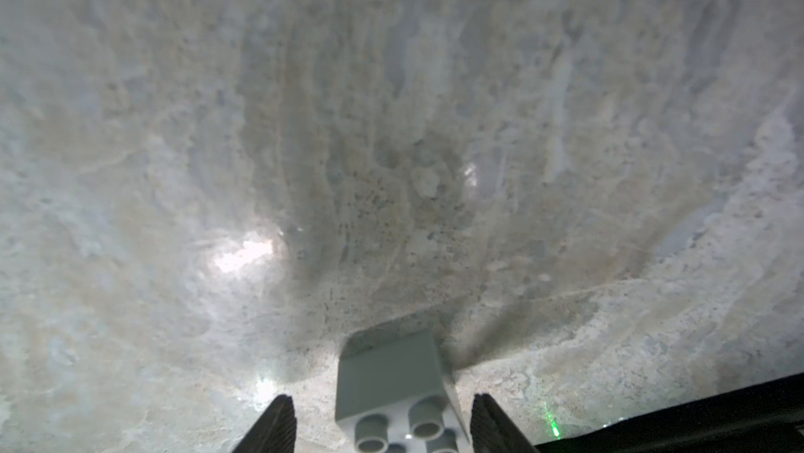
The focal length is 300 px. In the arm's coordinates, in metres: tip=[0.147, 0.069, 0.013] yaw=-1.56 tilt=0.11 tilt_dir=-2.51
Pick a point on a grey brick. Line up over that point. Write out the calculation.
Grey brick: at (396, 394)
Where the gripper would land: (381, 411)
Error right in the picture ~ 0.003 m
Error up in the picture ~ 0.018 m
Picture right, in the arm's axes = (cos(yaw), sin(yaw)) = (cos(-1.56), sin(-1.56)) = (0.011, -1.000)
Picture up, in the arm's axes = (-sin(yaw), cos(yaw)) = (1.000, 0.011)
Move = error right * picture right + error up * picture up = 0.003 * (0.011, -1.000) + 0.018 * (1.000, 0.011) = (0.018, -0.003) m
Target = tip + move = (0.147, 0.069) + (0.018, -0.003) = (0.165, 0.066) m
Distance to move = sqrt(0.018**2 + (-0.003)**2) = 0.018 m
Lined up before moving (within 0.02 m)? 0.018 < 0.02, so yes
